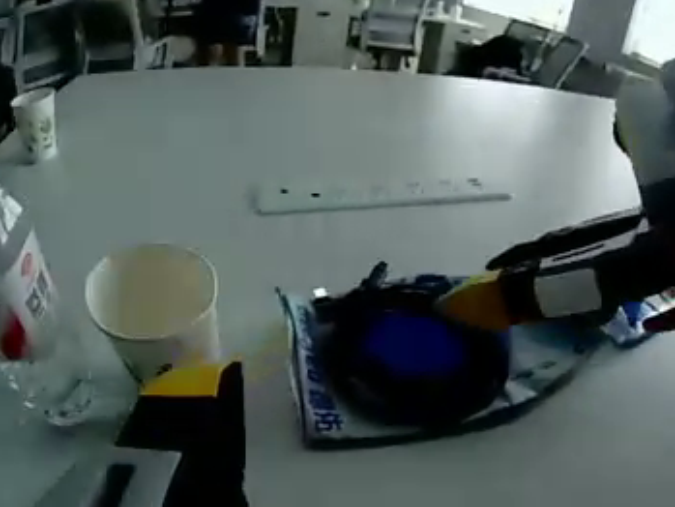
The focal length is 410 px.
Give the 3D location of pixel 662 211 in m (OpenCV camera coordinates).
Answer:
(0.135, -0.014, 0.133)

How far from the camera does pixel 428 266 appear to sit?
343 millimetres

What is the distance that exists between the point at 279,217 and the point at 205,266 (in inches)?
7.40

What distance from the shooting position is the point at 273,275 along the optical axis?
323 mm

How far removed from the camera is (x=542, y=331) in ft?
0.881

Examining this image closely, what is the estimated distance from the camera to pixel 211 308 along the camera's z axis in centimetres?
18.5

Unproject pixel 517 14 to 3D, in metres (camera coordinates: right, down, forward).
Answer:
(1.506, -2.123, 2.933)

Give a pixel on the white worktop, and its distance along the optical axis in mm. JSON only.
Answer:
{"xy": [378, 130], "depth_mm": 586}

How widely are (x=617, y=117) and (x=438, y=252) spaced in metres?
0.223

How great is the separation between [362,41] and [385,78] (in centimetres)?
227.5

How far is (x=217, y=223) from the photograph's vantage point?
0.371 metres

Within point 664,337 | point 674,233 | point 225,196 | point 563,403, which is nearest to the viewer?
point 674,233

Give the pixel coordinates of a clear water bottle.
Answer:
(6,295)

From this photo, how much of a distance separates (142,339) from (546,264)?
189mm

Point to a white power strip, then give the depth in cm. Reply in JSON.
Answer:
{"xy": [378, 194], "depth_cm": 43.6}

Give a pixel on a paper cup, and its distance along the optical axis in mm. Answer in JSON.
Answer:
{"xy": [157, 304], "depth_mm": 222}

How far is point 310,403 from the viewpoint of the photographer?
0.218m

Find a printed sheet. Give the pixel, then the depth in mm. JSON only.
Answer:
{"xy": [327, 401], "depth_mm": 225}

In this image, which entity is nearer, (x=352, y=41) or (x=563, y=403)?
(x=563, y=403)

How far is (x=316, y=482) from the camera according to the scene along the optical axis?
0.194 metres

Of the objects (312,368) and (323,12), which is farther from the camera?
(323,12)

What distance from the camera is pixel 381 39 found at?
2.825 m
